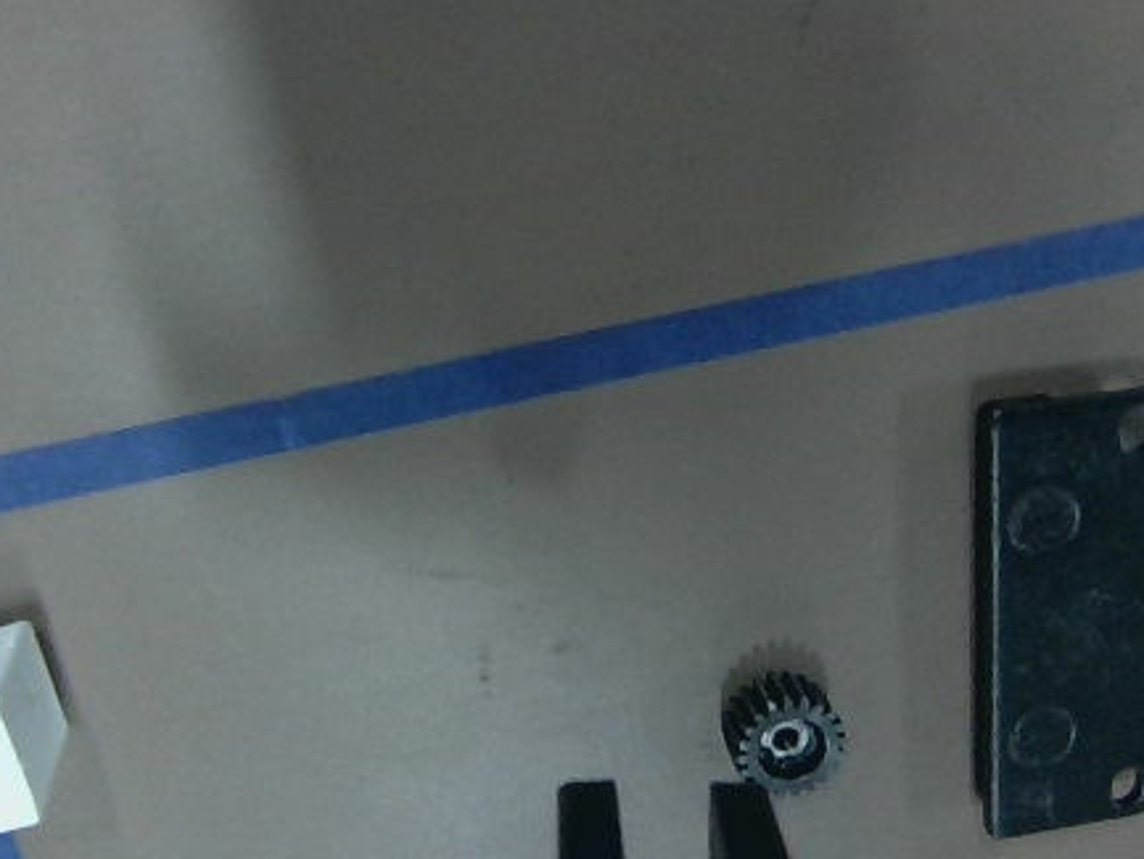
the bearing gear width (meters) = 0.021
the bearing gear range from camera (meters) = 0.230
